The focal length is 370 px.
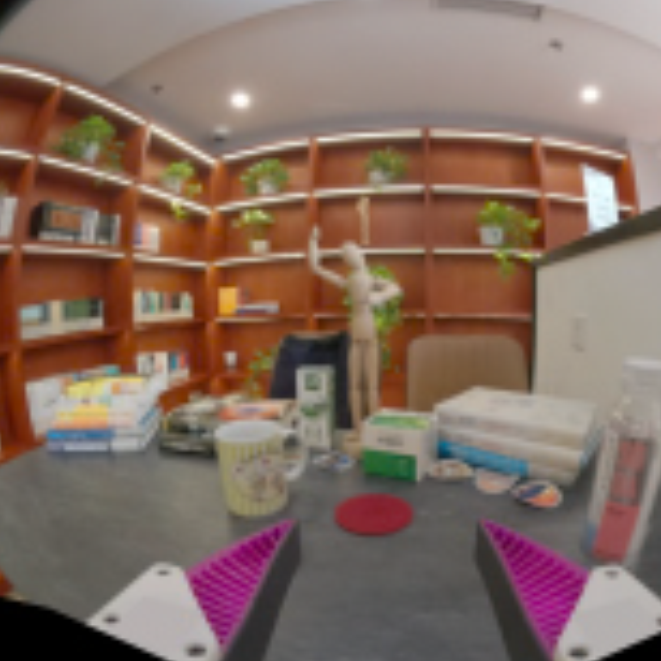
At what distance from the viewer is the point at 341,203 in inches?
103.18

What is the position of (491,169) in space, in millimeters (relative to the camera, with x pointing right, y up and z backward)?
(1121, 1220, -2390)

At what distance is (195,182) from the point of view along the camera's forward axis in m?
2.495

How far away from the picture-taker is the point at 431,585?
0.245 m

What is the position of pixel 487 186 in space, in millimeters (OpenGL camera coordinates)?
(1021, 1014, -2269)

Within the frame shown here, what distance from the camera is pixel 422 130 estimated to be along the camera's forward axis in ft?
7.686

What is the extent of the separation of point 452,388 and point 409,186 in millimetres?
1755

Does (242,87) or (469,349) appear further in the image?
(242,87)

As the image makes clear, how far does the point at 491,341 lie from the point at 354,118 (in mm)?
2187

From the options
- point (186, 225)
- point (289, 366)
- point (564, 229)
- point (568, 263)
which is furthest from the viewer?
point (186, 225)

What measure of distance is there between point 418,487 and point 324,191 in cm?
240.8

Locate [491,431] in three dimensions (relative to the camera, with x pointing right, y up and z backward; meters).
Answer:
(0.216, -0.134, -0.460)

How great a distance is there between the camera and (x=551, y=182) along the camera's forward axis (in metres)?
2.295

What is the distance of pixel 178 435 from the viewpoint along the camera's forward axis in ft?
1.923

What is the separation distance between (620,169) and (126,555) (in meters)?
3.508

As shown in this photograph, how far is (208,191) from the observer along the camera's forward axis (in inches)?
107.99

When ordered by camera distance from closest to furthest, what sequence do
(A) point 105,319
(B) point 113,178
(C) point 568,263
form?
(C) point 568,263, (B) point 113,178, (A) point 105,319

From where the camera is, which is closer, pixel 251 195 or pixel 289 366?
pixel 289 366

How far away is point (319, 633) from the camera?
0.662ft

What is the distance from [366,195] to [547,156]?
143.4 cm

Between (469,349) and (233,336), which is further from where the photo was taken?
(233,336)

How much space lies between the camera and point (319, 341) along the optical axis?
120.9 cm

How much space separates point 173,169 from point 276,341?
4.922ft
